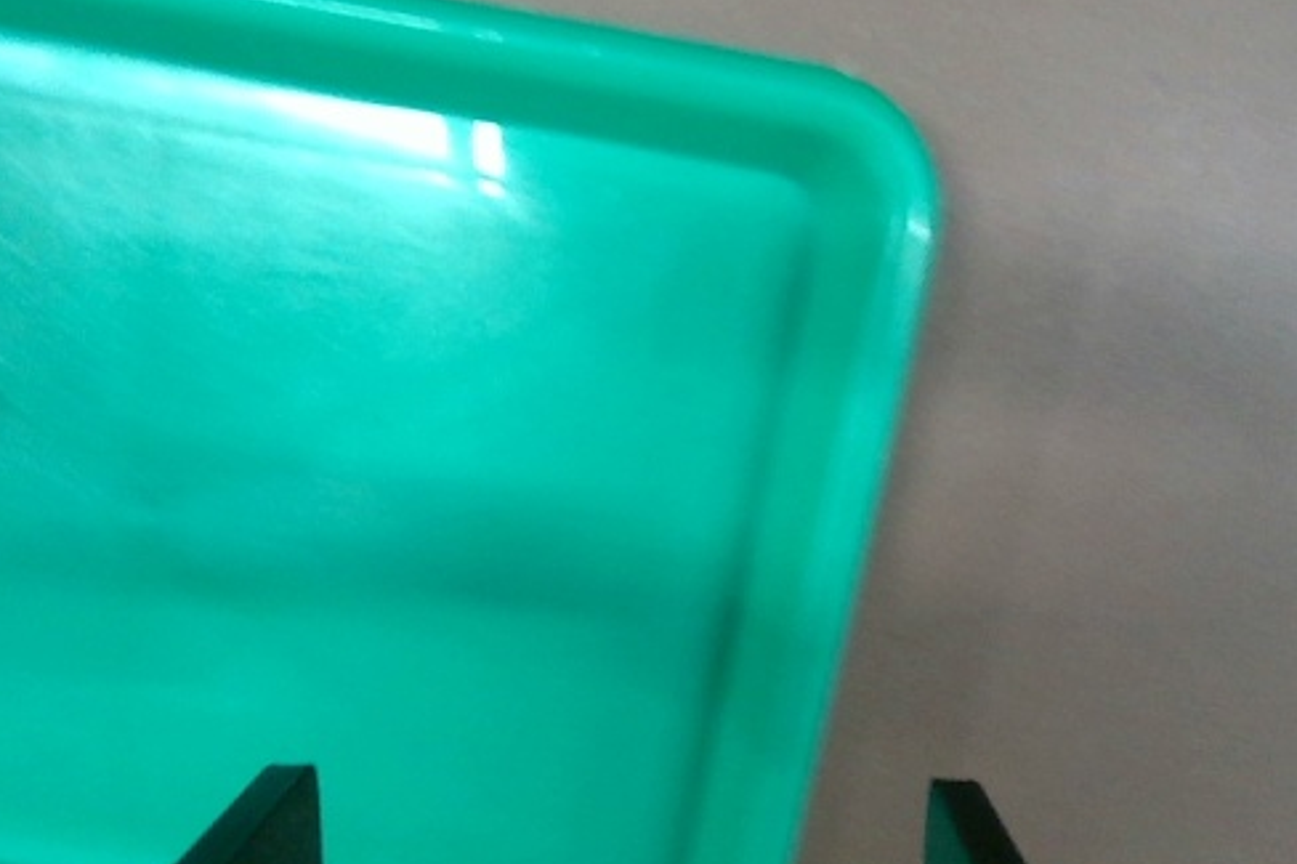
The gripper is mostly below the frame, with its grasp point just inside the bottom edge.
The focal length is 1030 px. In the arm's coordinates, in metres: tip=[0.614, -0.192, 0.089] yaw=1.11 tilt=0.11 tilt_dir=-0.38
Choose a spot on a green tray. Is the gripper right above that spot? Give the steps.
Green tray: pixel (410, 368)
Going straight down, the gripper lands at: (643, 625)
Error right in the image ≈ -0.052 m
Error up in the image ≈ 0.065 m
Image right, in the arm's axes = (cos(yaw), sin(yaw)) = (cos(1.11), sin(1.11)) = (0.445, 0.896)
Image up, in the arm's axes = (-sin(yaw), cos(yaw)) = (-0.896, 0.445)
Move = error right · image right + error up · image up = -0.052 · (0.445, 0.896) + 0.065 · (-0.896, 0.445) = (-0.081, -0.018) m
Target = tip + move = (0.614, -0.192) + (-0.081, -0.018) = (0.533, -0.210) m
Distance to move = √((-0.081)² + (-0.018)²) = 0.083 m
Lined up (within 0.02 m)? 0.083 ≥ 0.02, so no
